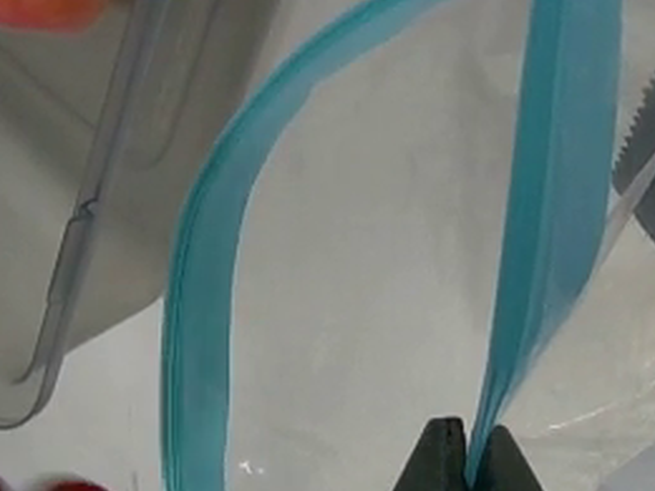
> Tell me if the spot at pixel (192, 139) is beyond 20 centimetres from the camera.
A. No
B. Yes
B. Yes
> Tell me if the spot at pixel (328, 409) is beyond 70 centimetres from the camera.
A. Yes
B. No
B. No
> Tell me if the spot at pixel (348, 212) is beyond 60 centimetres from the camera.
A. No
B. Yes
A. No
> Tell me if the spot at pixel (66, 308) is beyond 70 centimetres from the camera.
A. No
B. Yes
A. No
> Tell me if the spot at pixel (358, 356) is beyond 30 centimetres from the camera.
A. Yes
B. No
A. Yes
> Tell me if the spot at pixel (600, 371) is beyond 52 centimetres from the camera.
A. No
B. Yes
A. No
